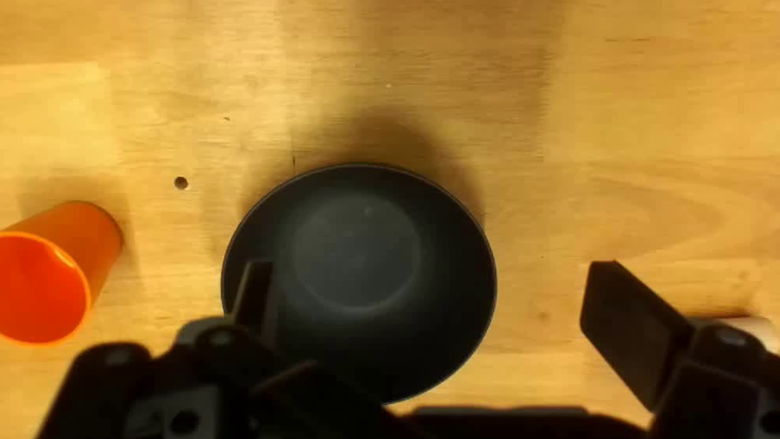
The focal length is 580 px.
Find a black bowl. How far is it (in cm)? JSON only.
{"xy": [363, 250], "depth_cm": 41.5}
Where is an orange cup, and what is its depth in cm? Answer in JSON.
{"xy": [49, 272], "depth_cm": 40.8}
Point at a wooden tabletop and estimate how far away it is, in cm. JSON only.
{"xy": [646, 132], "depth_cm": 38.0}
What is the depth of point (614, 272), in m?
0.147
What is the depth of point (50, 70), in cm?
37.6
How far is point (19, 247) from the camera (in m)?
0.384
